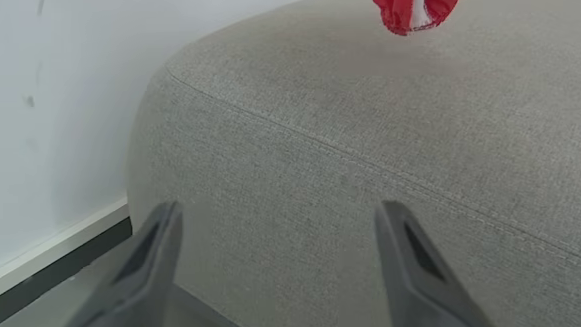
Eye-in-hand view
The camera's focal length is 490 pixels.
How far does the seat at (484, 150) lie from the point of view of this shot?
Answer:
About 0.355 meters.
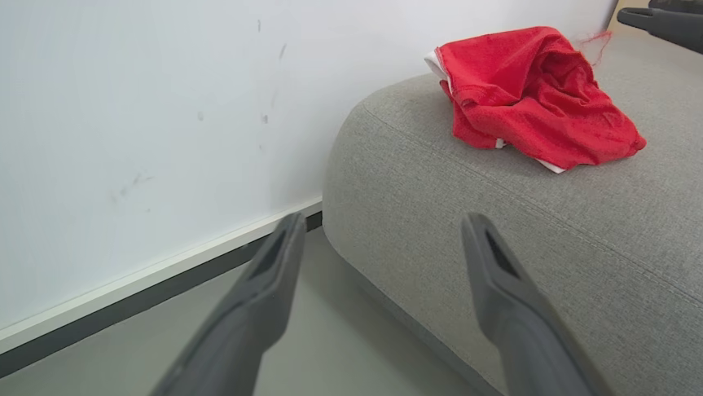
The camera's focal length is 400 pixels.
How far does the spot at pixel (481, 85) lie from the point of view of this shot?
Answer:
About 0.386 meters.
